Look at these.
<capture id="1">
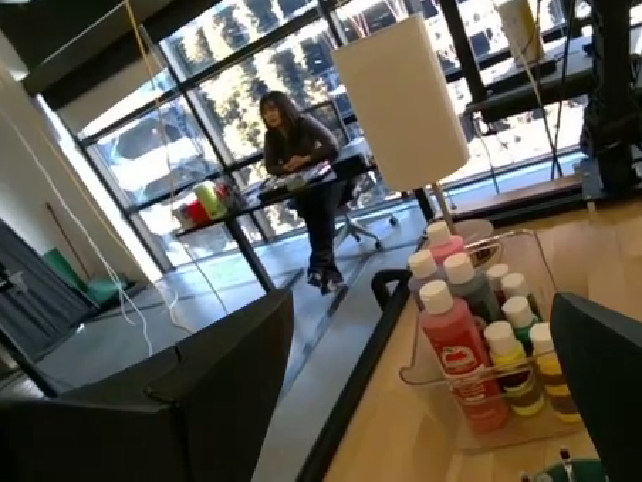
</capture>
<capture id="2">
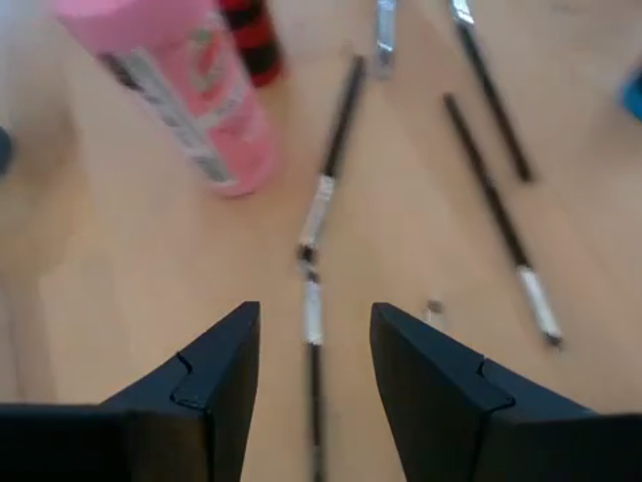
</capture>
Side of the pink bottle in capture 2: left.
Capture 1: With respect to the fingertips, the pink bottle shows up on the right side of the frame.
